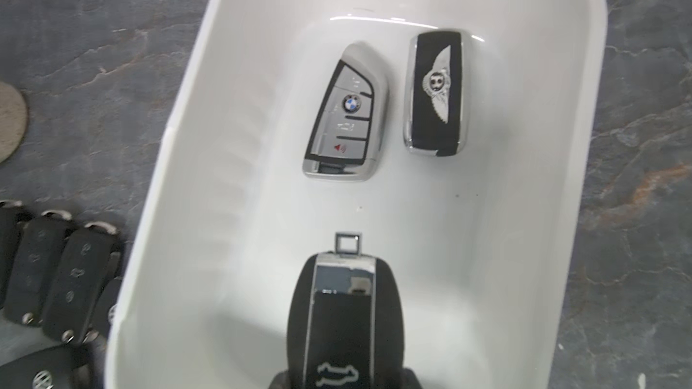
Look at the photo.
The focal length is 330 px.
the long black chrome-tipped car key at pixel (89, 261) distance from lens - 20cm
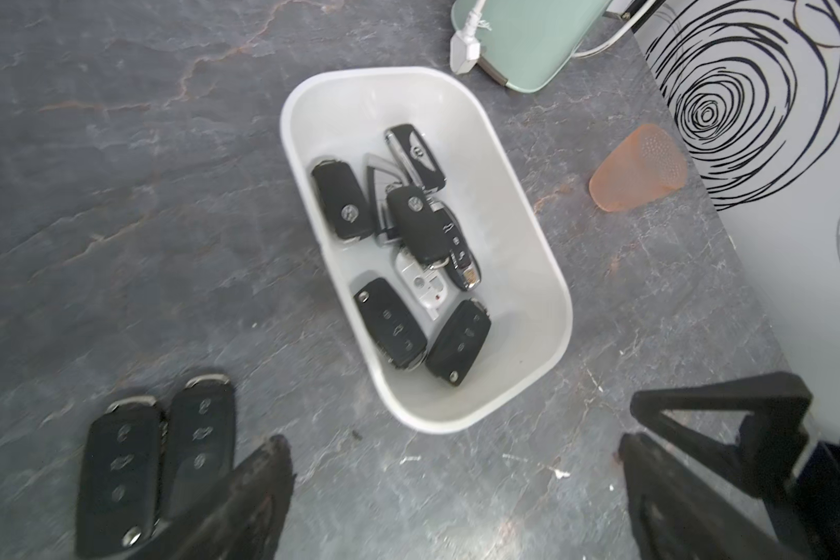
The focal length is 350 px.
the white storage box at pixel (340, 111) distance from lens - 28cm
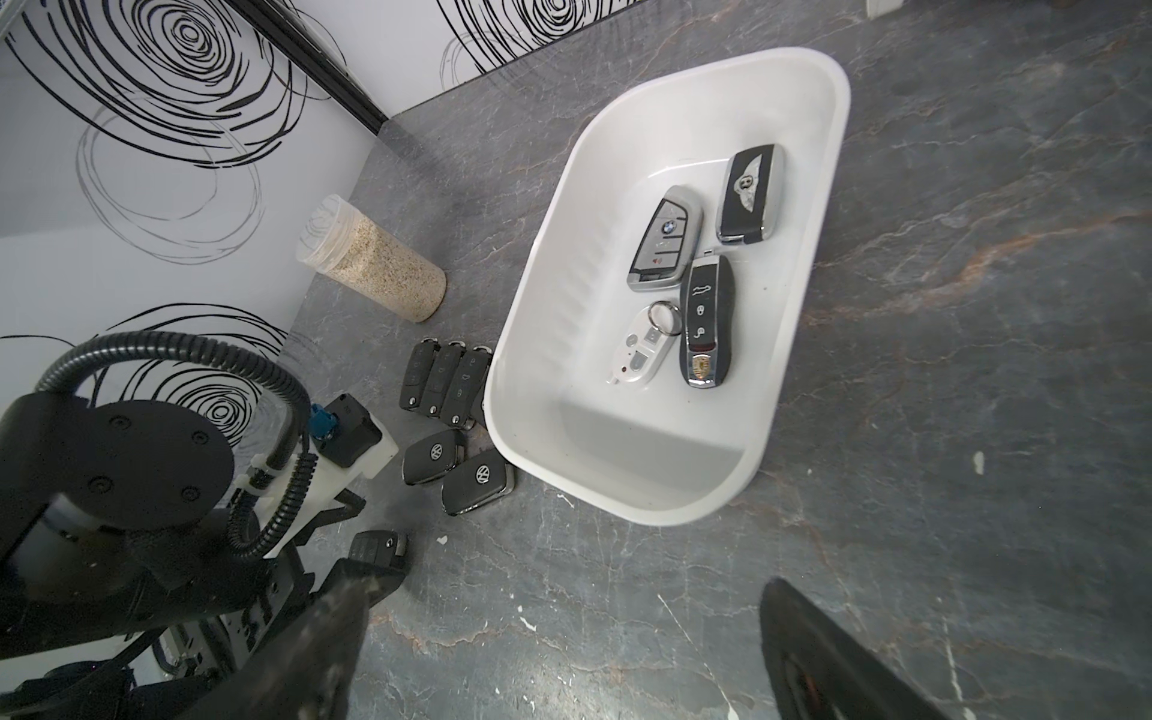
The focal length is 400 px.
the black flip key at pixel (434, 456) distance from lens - 33cm
